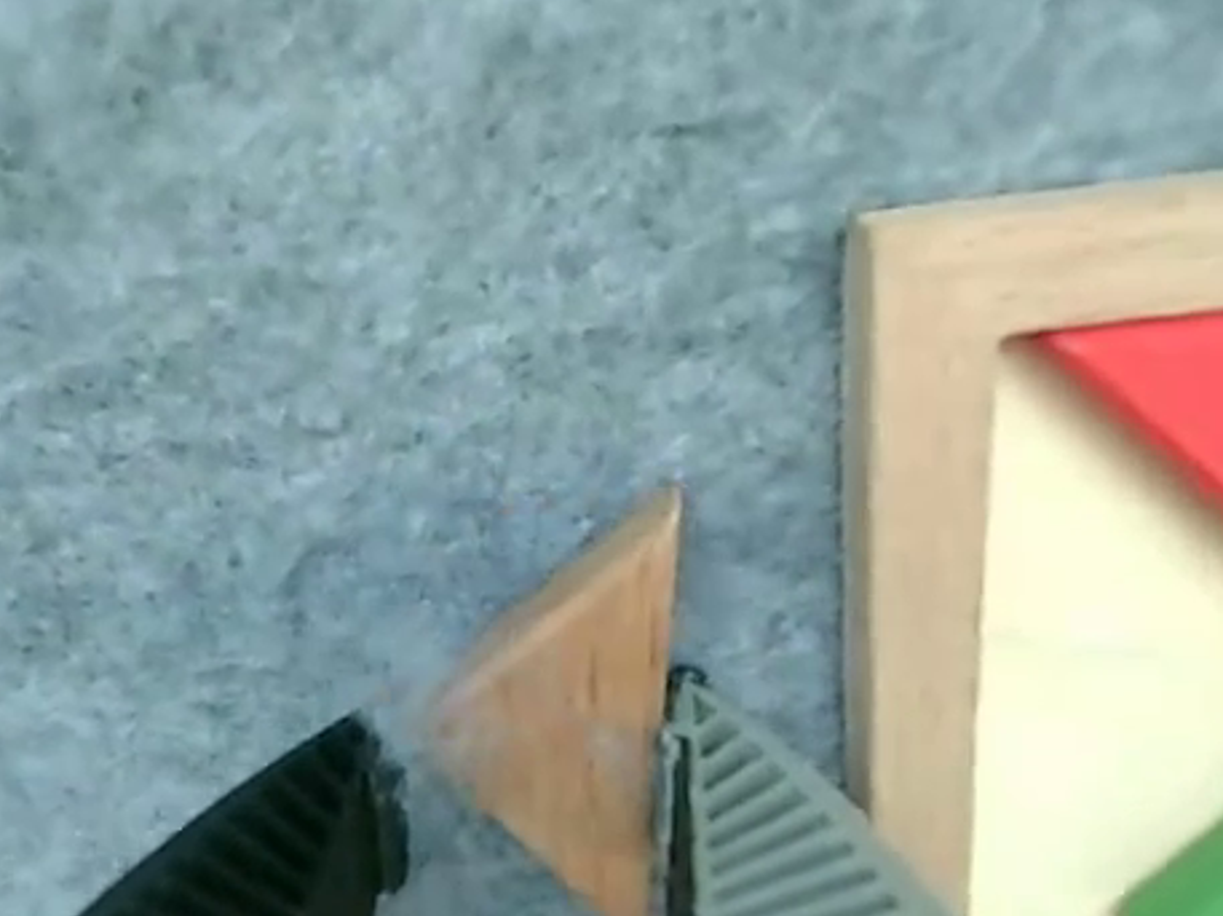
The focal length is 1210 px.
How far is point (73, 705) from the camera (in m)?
0.119
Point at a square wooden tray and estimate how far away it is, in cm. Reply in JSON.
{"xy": [908, 443], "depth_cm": 9.9}
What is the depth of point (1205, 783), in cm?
11.9
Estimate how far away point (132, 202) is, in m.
0.099
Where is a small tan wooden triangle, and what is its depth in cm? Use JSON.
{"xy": [566, 697], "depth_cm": 10.7}
